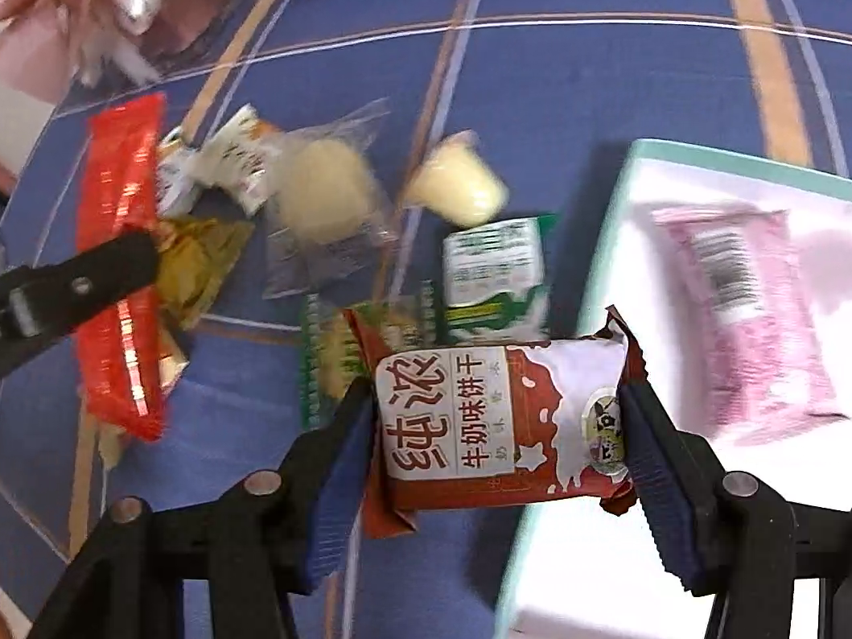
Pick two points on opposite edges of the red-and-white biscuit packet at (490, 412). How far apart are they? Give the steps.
Physical span ≈ 5.5 cm
Edge pixels: (378, 422), (617, 401)
Span in pixels = √((617 - 378)² + (422 - 401)²) = 240 px
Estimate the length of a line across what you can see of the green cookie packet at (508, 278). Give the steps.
Physical span ≈ 4.4 cm
Edge pixels: (444, 278), (546, 279)
Span in pixels = √((546 - 444)² + (279 - 278)²) = 102 px
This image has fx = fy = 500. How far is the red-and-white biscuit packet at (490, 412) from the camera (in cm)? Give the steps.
Depth = focal length · physical span / span in pixels = 500 · 5.5 / 240 = 11.5 cm
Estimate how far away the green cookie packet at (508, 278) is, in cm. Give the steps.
Depth = focal length · physical span / span in pixels = 500 · 4.4 / 102 = 21.6 cm
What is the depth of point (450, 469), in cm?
10.4
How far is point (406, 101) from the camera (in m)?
0.299
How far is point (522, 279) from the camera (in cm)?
20.6
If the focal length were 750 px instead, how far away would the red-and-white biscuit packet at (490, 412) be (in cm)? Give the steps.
Depth = focal length · physical span / span in pixels = 750 · 5.5 / 240 = 17.2 cm
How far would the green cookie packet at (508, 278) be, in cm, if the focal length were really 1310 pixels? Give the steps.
Depth = focal length · physical span / span in pixels = 1310 · 4.4 / 102 = 56.5 cm
